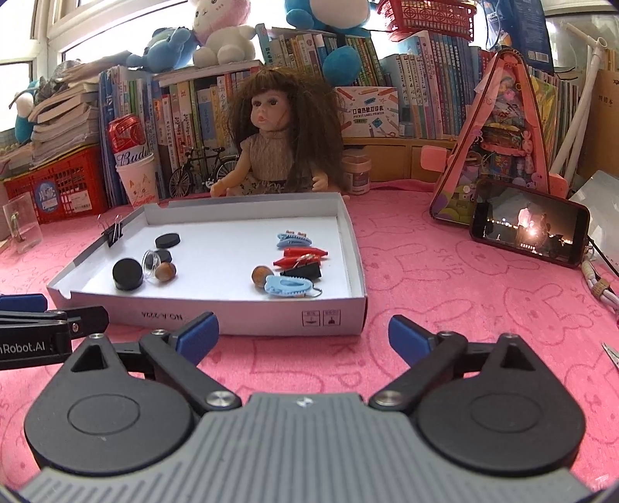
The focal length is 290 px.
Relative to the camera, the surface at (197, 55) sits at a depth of 0.465 metres.
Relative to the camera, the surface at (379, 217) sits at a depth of 0.396 metres.
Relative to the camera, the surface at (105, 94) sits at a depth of 0.415 metres.
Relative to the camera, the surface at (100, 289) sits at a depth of 0.250 metres.
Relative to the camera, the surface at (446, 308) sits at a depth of 0.221 metres.
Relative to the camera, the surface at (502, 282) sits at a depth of 0.243 metres.
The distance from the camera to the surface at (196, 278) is 0.276 metres.
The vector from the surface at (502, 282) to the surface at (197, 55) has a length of 0.642 metres.
